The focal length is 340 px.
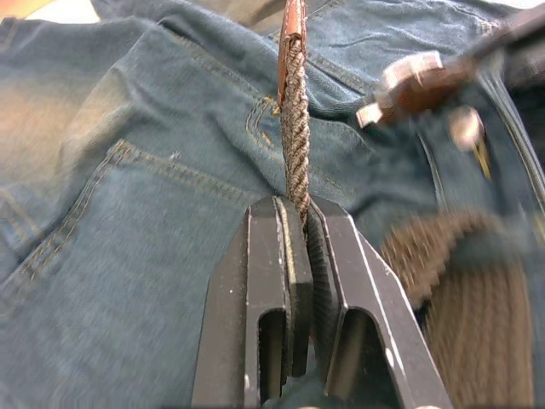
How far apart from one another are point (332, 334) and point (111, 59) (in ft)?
1.11

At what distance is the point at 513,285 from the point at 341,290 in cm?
10.4

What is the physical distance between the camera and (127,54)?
0.30 m

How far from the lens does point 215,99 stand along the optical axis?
0.25 metres

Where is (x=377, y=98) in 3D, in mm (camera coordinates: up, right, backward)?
(58, 57, -183)

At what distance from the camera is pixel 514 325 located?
118 mm

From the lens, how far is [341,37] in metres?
0.29

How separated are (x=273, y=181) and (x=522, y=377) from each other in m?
0.14

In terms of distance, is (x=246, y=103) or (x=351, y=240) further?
(x=246, y=103)

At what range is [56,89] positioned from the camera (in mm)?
310

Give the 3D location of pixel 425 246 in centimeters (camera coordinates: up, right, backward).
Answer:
(-1.8, 6.3, -13.7)

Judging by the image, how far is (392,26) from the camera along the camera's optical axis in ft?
0.97

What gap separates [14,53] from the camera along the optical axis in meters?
0.34

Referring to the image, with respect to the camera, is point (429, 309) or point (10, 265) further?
point (10, 265)

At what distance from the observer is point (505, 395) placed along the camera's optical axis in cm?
10.7

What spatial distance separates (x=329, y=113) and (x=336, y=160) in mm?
40

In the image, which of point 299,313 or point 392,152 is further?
point 392,152

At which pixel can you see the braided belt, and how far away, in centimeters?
[294,145], 8.9 centimeters
